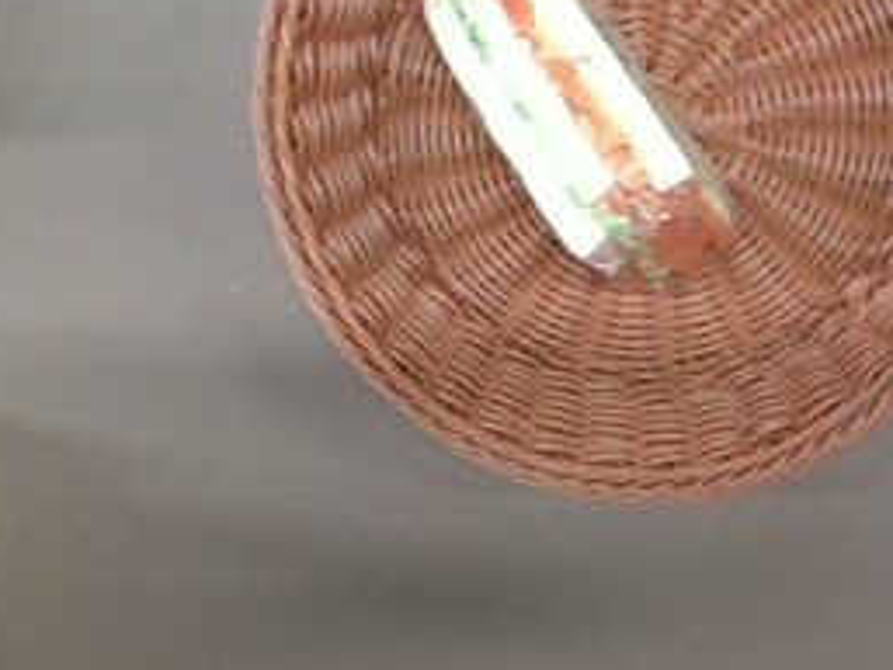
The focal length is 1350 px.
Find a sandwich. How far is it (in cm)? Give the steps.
Pixel: (575, 102)
Edge pixels: (504, 156), (629, 62)
Span in the image = √((629 − 504)² + (156 − 62)²) = 156 px
Actual span ≈ 5.2 cm
Depth = focal length × actual span / span in the image = 1350 × 5.2 / 156 = 45.0 cm
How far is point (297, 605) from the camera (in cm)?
63.1
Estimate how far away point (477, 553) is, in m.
0.619
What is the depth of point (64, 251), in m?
0.580
